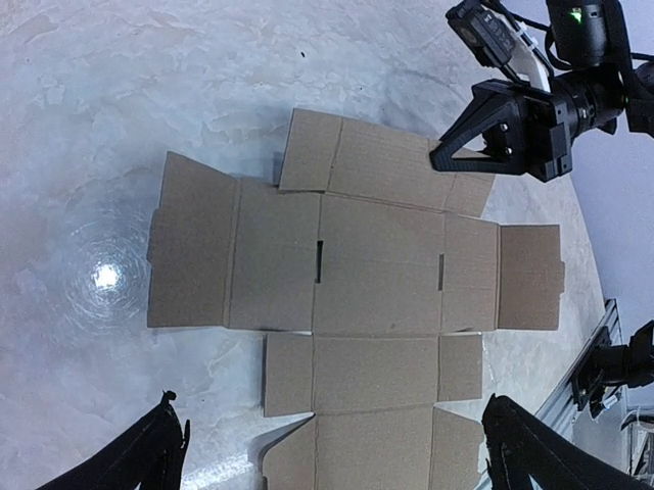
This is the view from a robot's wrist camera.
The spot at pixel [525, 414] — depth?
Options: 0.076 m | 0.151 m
0.076 m
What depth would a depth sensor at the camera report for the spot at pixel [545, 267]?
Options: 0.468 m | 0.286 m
0.286 m
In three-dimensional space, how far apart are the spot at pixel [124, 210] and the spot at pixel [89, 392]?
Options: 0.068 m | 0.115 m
0.115 m
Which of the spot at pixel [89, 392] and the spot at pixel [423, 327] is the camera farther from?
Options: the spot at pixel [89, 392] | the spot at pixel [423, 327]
the spot at pixel [423, 327]
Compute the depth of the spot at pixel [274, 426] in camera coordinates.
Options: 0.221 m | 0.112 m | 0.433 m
0.221 m
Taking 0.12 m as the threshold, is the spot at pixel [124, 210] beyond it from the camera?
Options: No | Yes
Yes
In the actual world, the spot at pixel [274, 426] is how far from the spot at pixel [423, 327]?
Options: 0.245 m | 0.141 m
0.141 m
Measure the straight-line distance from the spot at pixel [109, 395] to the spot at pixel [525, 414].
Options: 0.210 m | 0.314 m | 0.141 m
0.210 m
